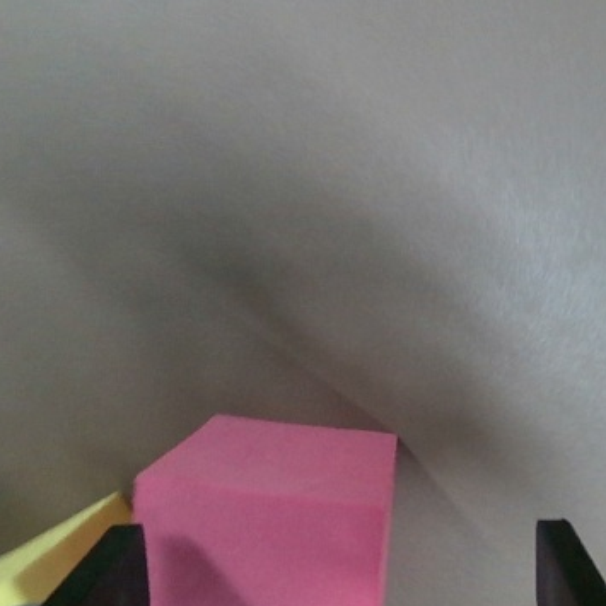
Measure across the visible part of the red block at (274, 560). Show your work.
Actual size ≈ 5.5 cm
Opposite edges: (147, 555), (384, 566)
Size in pixels = √((384 − 147)² + (566 − 555)²) = 237 px
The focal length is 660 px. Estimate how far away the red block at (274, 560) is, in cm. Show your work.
Depth = focal length × actual size ÷ size in pixels = 660 × 5.5 ÷ 237 = 15.3 cm
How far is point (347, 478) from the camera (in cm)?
16.5
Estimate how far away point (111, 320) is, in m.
0.21
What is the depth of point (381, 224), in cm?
20.2
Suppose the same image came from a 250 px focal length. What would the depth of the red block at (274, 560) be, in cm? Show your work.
Depth = focal length × actual size ÷ size in pixels = 250 × 5.5 ÷ 237 = 5.8 cm
